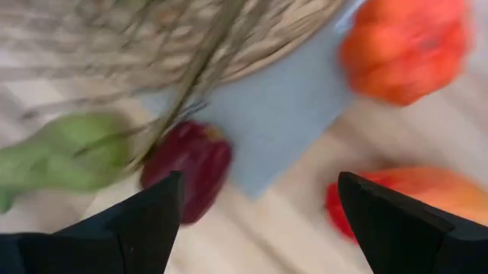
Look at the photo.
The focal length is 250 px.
the red-orange fruit at (433,189) separation from fingertips: 13.5 cm.
required lateral move for the orange fruit at (403,49): Right.
Hand cam up/down from the gripper's centerline for the orange fruit at (403,49): Up.
the orange fruit at (403,49) distance along gripper axis: 5.9 cm.
